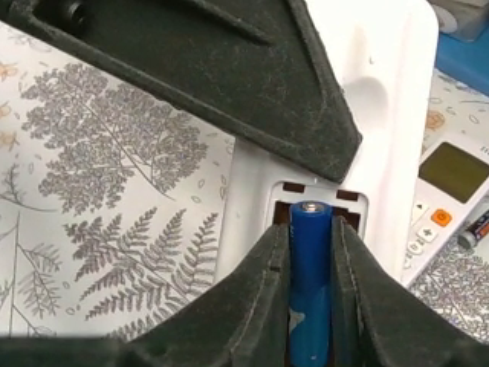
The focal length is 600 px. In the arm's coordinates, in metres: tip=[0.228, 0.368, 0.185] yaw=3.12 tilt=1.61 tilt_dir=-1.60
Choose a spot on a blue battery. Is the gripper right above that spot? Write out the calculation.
Blue battery: pixel (309, 302)
Spot straight below the gripper: (309, 239)
Gap right in the image: about 0.000 m
Gap up in the image: about -0.015 m
Image right, in the arm's axes = (cos(yaw), sin(yaw)) = (cos(3.12), sin(3.12)) = (-1.000, 0.022)
Image up, in the arm's axes = (-sin(yaw), cos(yaw)) = (-0.022, -1.000)
Move = gap right * image right + gap up * image up = 0.000 * (-1.000, 0.022) + (-0.015) * (-0.022, -1.000) = (0.000, 0.015) m
Target = tip + move = (0.228, 0.368) + (0.000, 0.015) = (0.228, 0.383) m
Distance to move = sqrt(0.000^2 + 0.015^2) = 0.015 m
Lined up (within 0.02 m)? 0.015 < 0.02, so yes
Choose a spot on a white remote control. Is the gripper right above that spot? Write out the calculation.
White remote control: pixel (462, 170)
Spot straight below the gripper: (309, 239)
Gap right in the image: about 0.090 m
Gap up in the image: about 0.151 m
Image right, in the arm's axes = (cos(yaw), sin(yaw)) = (cos(3.12), sin(3.12)) = (-1.000, 0.022)
Image up, in the arm's axes = (-sin(yaw), cos(yaw)) = (-0.022, -1.000)
Move = gap right * image right + gap up * image up = 0.090 * (-1.000, 0.022) + 0.151 * (-0.022, -1.000) = (-0.093, -0.149) m
Target = tip + move = (0.228, 0.368) + (-0.093, -0.149) = (0.135, 0.219) m
Distance to move = sqrt((-0.093)^2 + (-0.149)^2) = 0.176 m
Lined up (within 0.02 m)? 0.176 >= 0.02, so no
